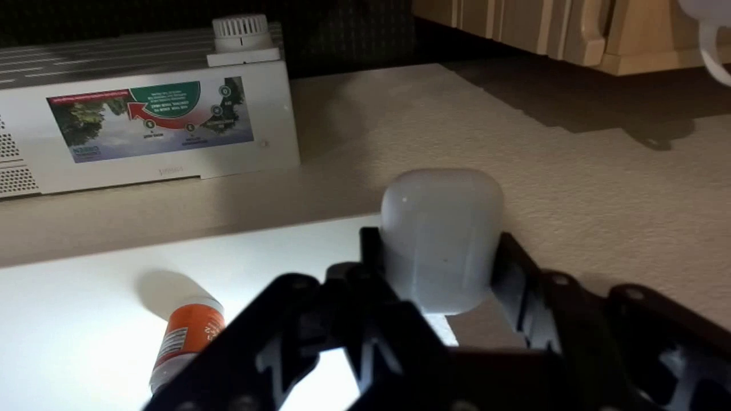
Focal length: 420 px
Query: Which is nearer to us in this shot, the radiator @ [274, 115] or pixel [191, 23]?
Result: radiator @ [274, 115]
Query: Which is nearer to us in this shot, the orange label @ [191, 334] or pixel [447, 255]?
Result: pixel [447, 255]
Query: Which is nearer to us in this shot, pixel [146, 229] or pixel [413, 71]?
Result: pixel [146, 229]
Query: Which is nearer to us in this shot, the white windowsill @ [75, 297] or pixel [33, 190]?
Result: white windowsill @ [75, 297]
Query: Which is nearer to us in this shot, pixel [76, 233] or pixel [578, 347]?
Result: pixel [578, 347]
